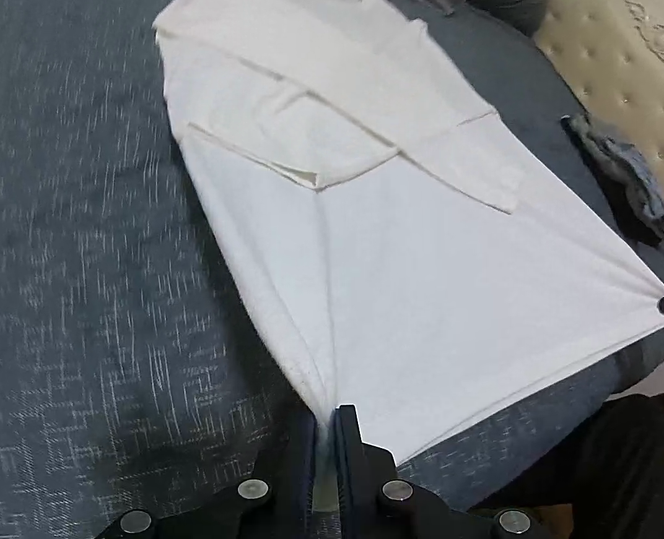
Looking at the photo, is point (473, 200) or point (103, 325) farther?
point (473, 200)

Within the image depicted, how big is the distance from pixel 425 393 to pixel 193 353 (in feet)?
0.467

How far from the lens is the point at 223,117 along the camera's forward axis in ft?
0.934

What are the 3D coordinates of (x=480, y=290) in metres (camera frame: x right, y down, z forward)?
(0.125, 0.016, 0.304)

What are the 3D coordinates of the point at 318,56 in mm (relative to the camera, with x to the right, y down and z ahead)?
(-13, -239, 378)

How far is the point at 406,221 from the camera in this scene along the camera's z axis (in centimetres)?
31.3

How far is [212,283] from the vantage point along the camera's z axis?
226mm

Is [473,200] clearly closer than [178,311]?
No

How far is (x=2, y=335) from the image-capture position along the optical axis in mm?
150

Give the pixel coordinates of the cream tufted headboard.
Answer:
(649,76)

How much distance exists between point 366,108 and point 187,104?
0.612ft

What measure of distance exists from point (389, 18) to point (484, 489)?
681mm

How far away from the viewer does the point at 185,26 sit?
30.5 cm

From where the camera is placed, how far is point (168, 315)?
0.673ft

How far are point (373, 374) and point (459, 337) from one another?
0.085 meters

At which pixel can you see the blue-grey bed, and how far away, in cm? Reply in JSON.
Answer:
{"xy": [10, 237], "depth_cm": 17.2}

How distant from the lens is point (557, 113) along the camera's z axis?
771mm

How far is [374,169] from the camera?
13.47 inches

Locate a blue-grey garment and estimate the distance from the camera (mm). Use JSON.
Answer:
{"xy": [624, 169], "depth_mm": 599}

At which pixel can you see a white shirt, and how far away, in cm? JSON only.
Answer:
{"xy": [371, 188], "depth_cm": 32.1}
